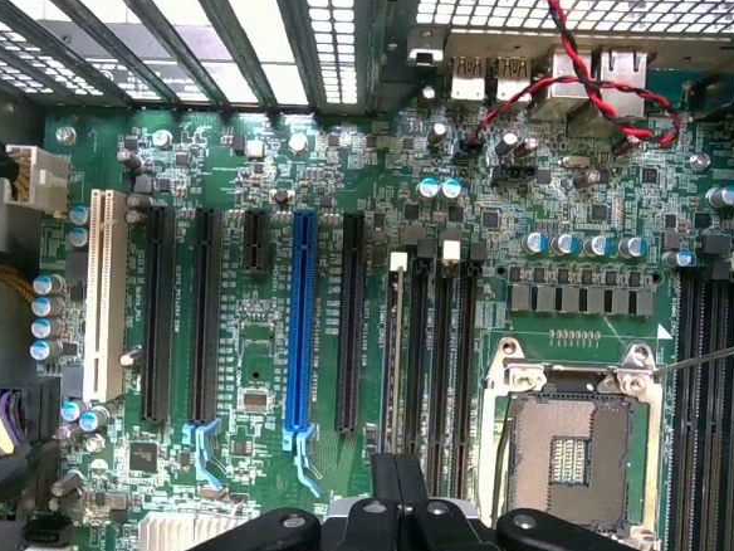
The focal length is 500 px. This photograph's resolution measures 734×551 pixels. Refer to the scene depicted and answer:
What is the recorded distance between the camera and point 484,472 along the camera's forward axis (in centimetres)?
21.0

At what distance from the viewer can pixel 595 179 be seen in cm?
20.0

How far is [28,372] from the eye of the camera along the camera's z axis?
0.208 metres

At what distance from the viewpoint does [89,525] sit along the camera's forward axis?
209 mm

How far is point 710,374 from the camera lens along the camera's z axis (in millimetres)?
206

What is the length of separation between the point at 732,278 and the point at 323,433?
0.177 m

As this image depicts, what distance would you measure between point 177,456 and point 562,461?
165 mm

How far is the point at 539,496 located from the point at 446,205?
0.425 ft

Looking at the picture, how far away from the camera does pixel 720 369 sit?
208 mm

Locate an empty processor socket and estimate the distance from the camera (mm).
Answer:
[578,447], 211 mm

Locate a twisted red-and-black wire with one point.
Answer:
[580,66]

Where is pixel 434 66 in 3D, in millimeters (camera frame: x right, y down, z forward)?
(25, -79, 188)

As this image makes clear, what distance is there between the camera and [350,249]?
202mm

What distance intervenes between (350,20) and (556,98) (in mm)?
92

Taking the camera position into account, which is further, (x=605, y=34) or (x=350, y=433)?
(x=350, y=433)

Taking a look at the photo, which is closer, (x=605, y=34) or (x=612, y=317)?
(x=605, y=34)

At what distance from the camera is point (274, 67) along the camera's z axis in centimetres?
17.2

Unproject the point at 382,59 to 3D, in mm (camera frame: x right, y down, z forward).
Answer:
(6, -80, 185)
